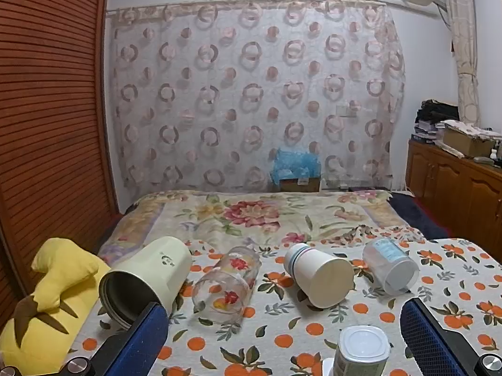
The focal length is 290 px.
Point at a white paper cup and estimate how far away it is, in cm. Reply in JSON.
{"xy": [320, 276], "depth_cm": 34.5}
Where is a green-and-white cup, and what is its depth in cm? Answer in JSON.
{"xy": [360, 361], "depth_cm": 21.5}
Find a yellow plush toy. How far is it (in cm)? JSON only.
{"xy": [50, 306], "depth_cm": 40.6}
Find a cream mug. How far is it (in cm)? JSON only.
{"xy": [146, 282], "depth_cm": 28.1}
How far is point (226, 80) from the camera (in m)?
1.953
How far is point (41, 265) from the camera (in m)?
0.475
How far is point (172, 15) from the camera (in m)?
1.672
